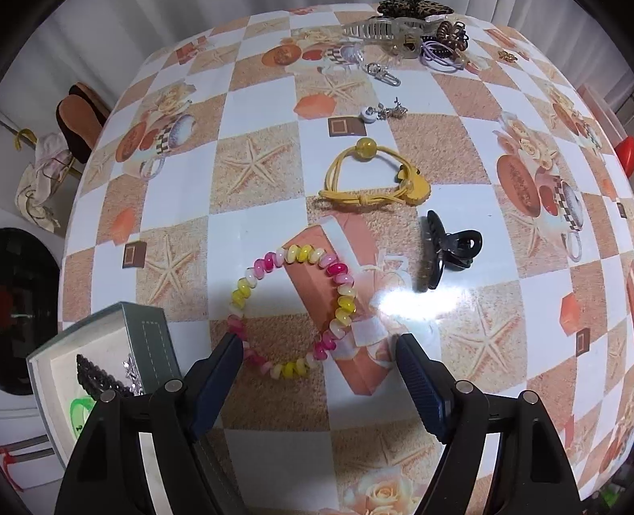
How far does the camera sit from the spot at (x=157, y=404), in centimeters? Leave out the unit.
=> 5.6
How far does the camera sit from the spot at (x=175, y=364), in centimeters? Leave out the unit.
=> 12.2
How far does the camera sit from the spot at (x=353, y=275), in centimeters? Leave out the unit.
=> 12.8
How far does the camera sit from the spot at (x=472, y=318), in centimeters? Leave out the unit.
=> 11.5
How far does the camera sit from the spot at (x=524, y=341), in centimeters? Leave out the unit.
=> 10.6
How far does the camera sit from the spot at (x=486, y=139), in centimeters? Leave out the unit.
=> 14.3
